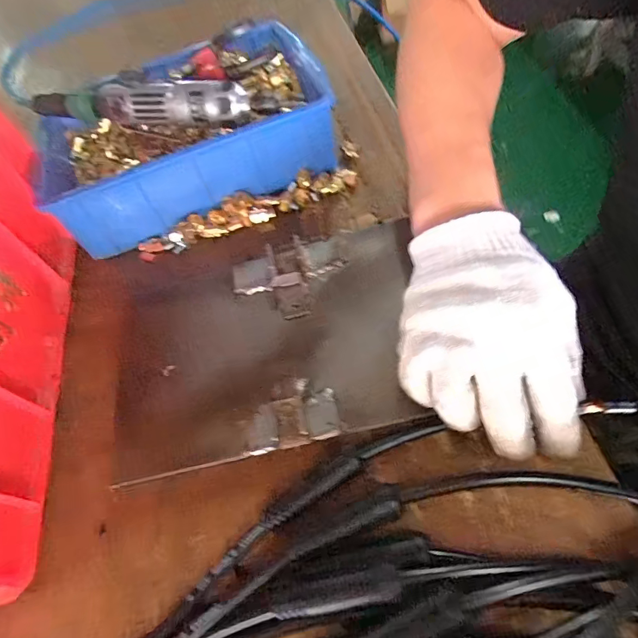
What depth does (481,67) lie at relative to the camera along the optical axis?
0.42m

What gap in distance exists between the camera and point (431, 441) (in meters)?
0.29

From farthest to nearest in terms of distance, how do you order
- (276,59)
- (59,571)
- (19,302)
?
(276,59)
(19,302)
(59,571)

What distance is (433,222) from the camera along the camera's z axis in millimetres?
293

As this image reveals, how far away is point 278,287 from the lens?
36.4 cm

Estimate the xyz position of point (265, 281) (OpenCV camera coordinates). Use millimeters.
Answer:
(-46, -33, 368)

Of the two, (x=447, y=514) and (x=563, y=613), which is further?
(x=447, y=514)

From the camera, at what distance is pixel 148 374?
1.126ft

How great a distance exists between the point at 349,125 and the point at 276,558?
44.3cm

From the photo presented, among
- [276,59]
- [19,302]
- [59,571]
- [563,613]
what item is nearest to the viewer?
[563,613]

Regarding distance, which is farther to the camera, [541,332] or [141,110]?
[141,110]

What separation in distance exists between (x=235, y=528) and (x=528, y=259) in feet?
0.85

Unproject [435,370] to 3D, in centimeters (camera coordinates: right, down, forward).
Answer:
(7.0, 3.1, 25.5)

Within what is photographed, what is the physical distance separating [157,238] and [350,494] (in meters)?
0.31

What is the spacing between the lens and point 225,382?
32.5cm

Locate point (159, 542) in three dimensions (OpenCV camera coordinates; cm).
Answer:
(-10.8, 15.1, 28.4)

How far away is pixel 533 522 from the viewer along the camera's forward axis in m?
0.26

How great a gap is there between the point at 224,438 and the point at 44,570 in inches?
5.88

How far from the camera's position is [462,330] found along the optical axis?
0.25m

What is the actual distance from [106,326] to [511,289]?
341mm

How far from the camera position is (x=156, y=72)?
1.622ft

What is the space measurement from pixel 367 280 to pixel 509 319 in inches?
5.26

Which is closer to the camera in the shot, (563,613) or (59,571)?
(563,613)
